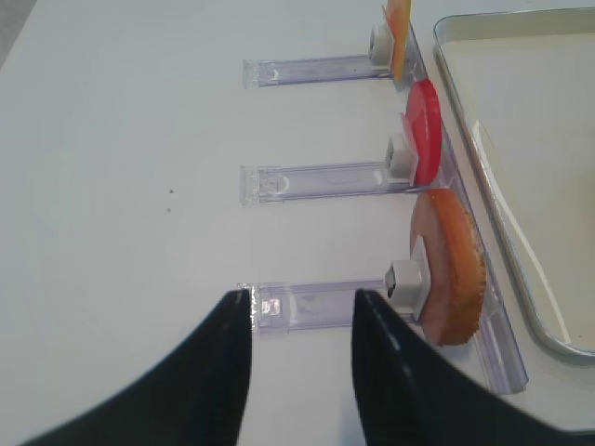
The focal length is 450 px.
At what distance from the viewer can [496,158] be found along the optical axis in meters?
0.397

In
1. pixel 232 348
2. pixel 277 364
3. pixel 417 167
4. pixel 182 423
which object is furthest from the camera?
pixel 417 167

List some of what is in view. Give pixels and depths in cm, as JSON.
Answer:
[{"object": "darker bun", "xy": [450, 265], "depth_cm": 24.5}]

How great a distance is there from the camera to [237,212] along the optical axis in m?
0.399

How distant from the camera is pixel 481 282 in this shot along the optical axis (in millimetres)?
240

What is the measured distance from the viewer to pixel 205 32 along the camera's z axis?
0.561 metres

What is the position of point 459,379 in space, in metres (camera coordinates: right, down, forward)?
(0.027, 0.030, 0.077)

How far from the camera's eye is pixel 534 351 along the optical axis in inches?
11.96

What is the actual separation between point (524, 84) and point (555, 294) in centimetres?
22.4

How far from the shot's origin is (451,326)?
9.99 inches

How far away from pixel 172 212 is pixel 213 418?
349 millimetres

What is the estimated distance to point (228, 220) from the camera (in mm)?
395

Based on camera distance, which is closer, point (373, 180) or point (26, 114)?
point (373, 180)

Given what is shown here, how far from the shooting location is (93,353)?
1.109 ft

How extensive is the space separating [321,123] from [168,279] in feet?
0.685

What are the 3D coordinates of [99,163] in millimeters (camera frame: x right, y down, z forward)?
(-195, -37, 447)

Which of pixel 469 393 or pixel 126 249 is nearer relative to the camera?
pixel 469 393
